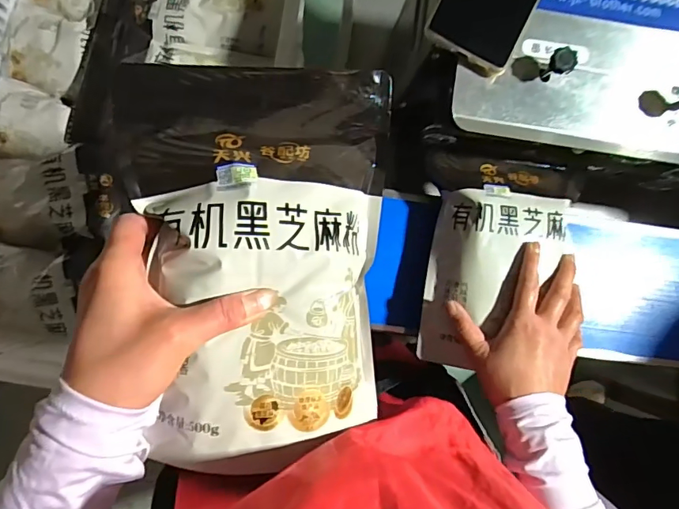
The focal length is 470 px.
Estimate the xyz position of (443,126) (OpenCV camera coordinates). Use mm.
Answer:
(100, -123, 453)

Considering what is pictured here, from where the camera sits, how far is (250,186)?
10.78 inches

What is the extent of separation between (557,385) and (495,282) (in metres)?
0.10

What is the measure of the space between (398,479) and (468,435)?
154 mm

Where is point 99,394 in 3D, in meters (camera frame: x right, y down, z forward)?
(-0.117, 0.068, 0.228)

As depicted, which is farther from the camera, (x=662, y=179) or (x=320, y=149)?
(x=662, y=179)

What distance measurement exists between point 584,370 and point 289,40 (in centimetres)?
140.1

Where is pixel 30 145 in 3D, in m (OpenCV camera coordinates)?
(-0.422, -0.149, 0.639)

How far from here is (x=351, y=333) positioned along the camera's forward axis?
0.984 ft

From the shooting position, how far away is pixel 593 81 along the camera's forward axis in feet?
1.35

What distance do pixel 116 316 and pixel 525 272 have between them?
1.125 feet

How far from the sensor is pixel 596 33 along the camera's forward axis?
1.339ft

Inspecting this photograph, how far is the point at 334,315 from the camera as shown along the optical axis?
0.29 meters

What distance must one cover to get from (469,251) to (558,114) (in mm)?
140

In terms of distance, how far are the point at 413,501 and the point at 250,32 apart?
0.60 metres

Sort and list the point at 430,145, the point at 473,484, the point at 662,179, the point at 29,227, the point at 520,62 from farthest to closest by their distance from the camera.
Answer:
the point at 29,227 → the point at 662,179 → the point at 430,145 → the point at 520,62 → the point at 473,484

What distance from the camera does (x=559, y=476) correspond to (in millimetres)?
363

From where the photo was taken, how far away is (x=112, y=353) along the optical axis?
0.23 meters

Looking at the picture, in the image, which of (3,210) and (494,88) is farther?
(3,210)

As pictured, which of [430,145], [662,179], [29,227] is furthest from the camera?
[29,227]

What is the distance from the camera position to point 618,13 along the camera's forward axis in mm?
409

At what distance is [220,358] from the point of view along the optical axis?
0.27m
